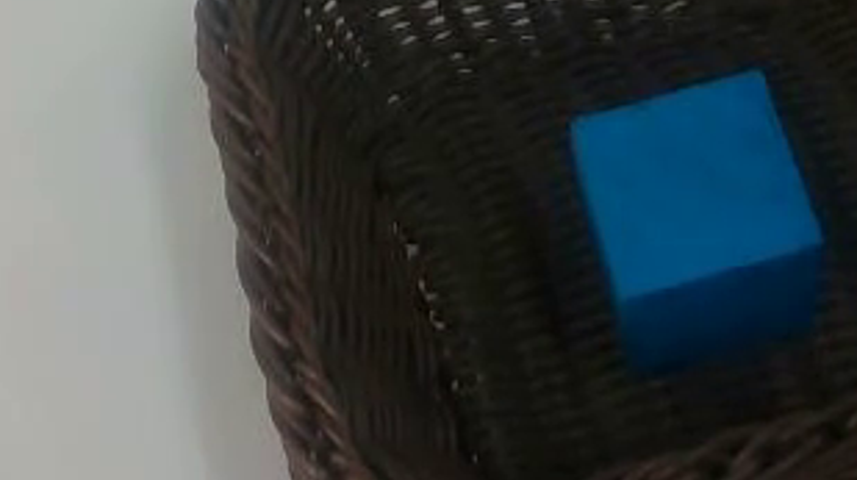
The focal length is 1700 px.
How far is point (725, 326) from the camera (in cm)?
41.7
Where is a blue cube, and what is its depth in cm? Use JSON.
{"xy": [703, 215], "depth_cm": 39.6}
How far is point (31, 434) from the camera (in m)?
0.446
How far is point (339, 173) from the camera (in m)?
0.446
